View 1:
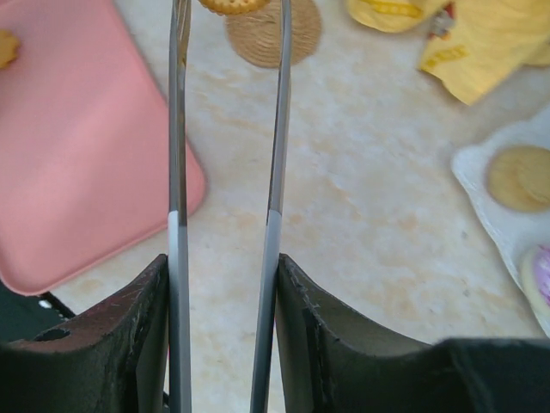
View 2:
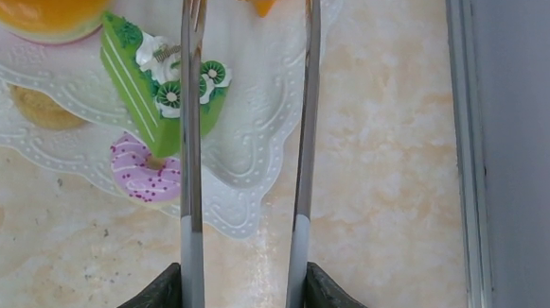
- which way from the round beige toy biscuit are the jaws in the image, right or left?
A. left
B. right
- B
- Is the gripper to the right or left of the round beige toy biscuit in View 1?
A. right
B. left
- B
